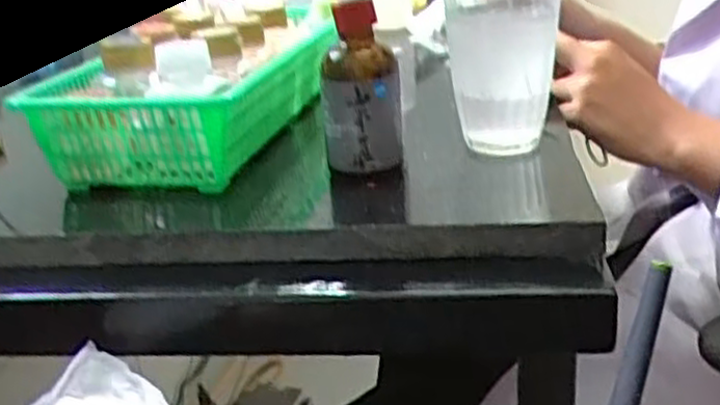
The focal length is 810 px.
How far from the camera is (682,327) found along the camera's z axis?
25.91 inches

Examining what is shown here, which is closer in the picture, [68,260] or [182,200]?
[68,260]

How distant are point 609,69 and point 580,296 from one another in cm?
28.1

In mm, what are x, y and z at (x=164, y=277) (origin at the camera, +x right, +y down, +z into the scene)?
(-95, 37, 399)

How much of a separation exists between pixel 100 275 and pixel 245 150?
11.0 centimetres

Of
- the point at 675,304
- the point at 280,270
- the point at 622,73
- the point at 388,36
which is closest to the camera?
the point at 280,270

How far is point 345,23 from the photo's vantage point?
0.426 m

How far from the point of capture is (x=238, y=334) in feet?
1.252

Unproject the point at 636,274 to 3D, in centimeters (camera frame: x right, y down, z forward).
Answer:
(25.1, 6.5, 72.9)

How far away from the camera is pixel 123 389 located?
1.195 feet

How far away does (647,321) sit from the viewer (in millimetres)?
177

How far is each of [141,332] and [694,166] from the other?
1.286 feet

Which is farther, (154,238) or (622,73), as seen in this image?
(622,73)

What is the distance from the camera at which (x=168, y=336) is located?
0.383 meters

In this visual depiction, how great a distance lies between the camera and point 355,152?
1.430 feet

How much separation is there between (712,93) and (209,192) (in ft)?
1.285

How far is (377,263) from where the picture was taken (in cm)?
39.1

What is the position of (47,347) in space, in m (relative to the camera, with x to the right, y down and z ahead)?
(-0.148, 0.069, 0.391)

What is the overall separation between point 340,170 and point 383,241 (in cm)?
7.0

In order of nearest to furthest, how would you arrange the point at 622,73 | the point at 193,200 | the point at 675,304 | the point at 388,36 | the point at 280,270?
the point at 280,270 < the point at 193,200 < the point at 622,73 < the point at 675,304 < the point at 388,36

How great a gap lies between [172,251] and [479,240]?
0.149m

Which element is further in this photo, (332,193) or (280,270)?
(332,193)

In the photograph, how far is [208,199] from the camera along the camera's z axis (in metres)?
0.447
